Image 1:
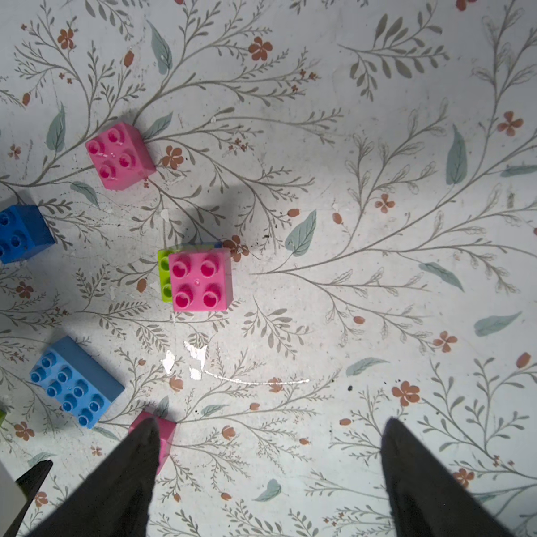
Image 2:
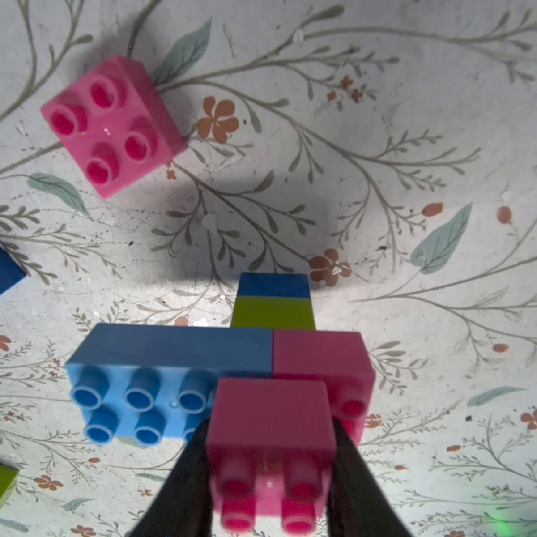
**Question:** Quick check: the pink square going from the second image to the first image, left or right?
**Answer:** Left

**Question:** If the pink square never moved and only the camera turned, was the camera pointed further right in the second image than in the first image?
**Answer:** No

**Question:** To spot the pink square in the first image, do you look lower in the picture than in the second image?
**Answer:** No

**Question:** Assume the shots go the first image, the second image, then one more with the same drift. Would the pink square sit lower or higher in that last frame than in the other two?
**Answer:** Lower

